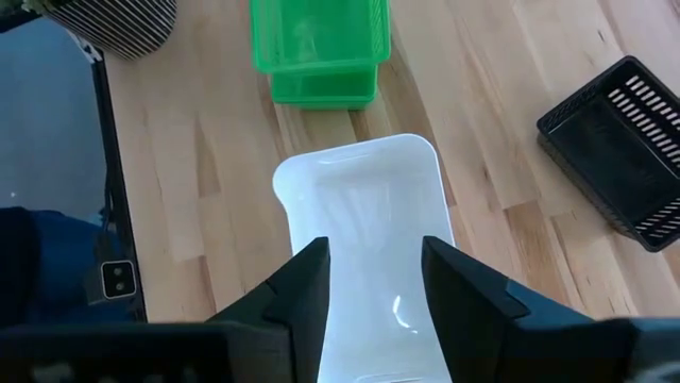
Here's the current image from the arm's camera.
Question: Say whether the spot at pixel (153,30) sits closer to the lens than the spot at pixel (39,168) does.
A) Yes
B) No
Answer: A

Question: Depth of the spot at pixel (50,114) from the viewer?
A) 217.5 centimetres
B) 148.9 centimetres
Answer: B

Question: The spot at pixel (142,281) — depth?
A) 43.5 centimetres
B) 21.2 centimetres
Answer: A

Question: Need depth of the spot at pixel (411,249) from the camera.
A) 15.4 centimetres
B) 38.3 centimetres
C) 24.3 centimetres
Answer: B

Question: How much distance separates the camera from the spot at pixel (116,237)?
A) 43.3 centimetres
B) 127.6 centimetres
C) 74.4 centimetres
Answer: A

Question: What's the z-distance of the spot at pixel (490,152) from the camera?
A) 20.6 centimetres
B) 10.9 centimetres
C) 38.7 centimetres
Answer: C

